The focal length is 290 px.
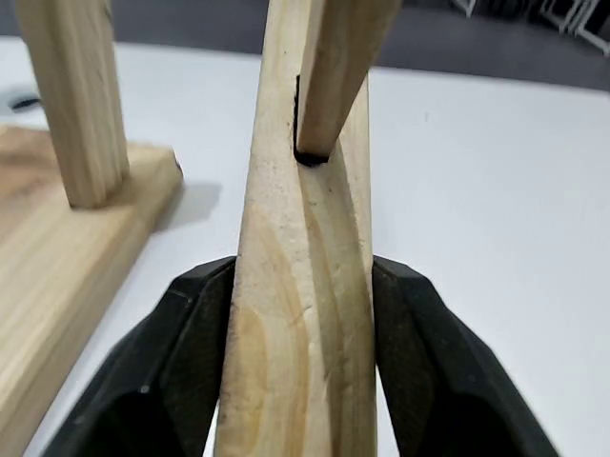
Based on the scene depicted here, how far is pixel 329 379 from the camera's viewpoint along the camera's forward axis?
77 millimetres

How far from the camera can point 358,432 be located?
0.074 meters

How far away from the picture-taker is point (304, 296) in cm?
8.4

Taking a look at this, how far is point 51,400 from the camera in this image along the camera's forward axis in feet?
0.420

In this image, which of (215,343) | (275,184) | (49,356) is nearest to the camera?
(215,343)

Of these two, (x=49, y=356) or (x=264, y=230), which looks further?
(x=49, y=356)

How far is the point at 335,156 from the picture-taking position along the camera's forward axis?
0.101 metres

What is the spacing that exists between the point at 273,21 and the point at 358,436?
5.95 inches

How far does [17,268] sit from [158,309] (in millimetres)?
129

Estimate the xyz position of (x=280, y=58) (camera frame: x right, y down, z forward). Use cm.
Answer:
(-0.9, -7.3, 11.3)

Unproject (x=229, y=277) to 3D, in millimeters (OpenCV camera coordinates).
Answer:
(-22, 10, 86)

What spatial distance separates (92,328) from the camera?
0.147 m

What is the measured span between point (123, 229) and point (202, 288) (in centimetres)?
12.3

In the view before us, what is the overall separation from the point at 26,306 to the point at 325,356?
0.141 meters

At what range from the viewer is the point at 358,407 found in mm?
76

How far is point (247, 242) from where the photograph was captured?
8.8 cm

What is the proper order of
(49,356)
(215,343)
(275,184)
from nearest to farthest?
1. (215,343)
2. (275,184)
3. (49,356)

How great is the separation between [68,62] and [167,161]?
8.8cm

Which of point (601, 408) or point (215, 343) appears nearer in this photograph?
point (215, 343)

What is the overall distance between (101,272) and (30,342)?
41mm

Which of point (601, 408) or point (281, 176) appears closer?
point (281, 176)

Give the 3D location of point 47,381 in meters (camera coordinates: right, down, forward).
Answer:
(-0.112, 0.060, 0.125)

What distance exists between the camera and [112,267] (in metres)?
0.158
